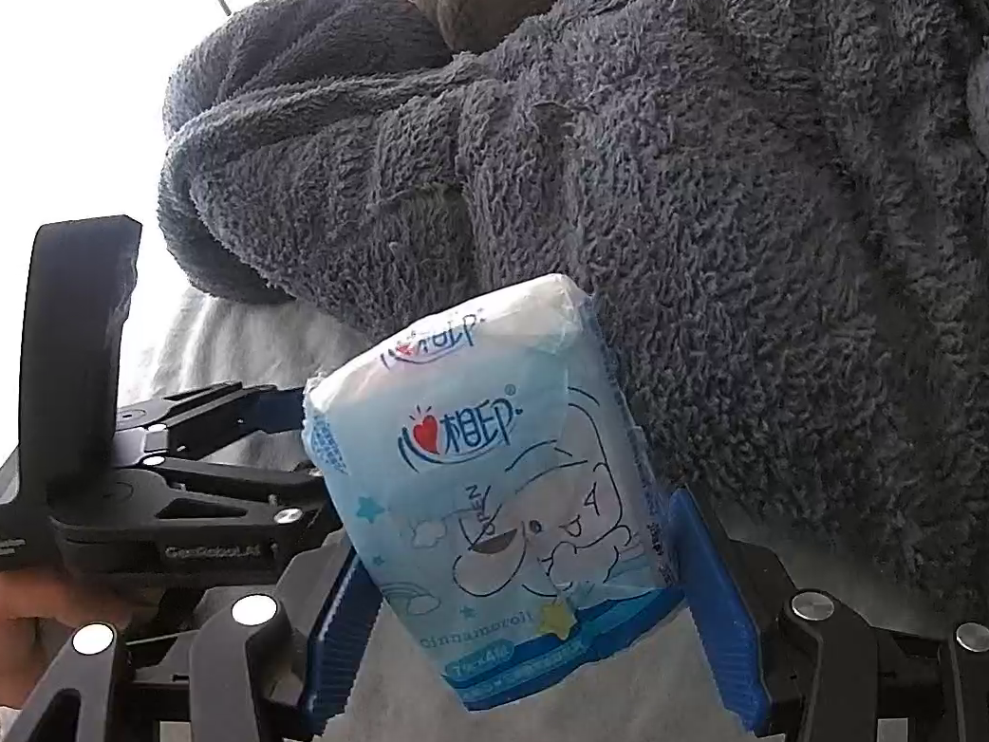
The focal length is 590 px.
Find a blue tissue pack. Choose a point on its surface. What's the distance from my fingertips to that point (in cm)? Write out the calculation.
Where the fingertips would meet: at (538, 504), depth ≈ 12.9 cm
Blue tissue pack: at (495, 510), depth ≈ 9.6 cm
Forward = object depth - fingertip depth = 9.6 - 12.9 = -3.3 cm
Right of the fingertips ≈ -0.7 cm
Down from the fingertips ≈ -0.8 cm
Distance = sqrt(forward^2 + right^2 + down^2) = sqrt((-3.3)^2 + (-0.7)^2 + (-0.8)^2) = 3.5 cm
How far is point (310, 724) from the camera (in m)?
0.060
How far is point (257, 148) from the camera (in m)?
0.257
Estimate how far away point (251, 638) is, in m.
0.067
